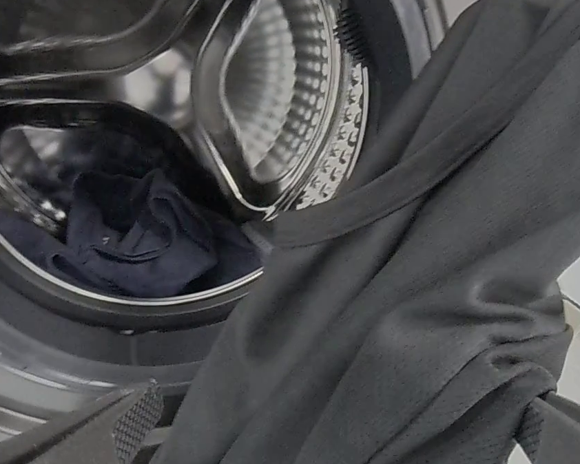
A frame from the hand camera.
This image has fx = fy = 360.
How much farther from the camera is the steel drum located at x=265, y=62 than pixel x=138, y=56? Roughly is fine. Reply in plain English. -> The steel drum located at x=265, y=62 is farther from the camera than pixel x=138, y=56 by 9 centimeters.
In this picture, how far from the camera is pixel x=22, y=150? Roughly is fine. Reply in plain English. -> The z-distance from the camera to pixel x=22, y=150 is 39 centimeters.
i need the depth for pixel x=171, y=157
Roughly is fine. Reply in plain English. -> The distance from the camera to pixel x=171, y=157 is 46 centimeters.
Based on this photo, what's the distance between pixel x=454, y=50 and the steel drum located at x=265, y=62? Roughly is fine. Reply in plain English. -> From pixel x=454, y=50 to the steel drum located at x=265, y=62 it is 38 centimeters.
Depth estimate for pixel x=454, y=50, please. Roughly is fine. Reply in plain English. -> The image puts pixel x=454, y=50 at a depth of 12 centimeters.
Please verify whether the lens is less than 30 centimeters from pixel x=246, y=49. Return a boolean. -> False
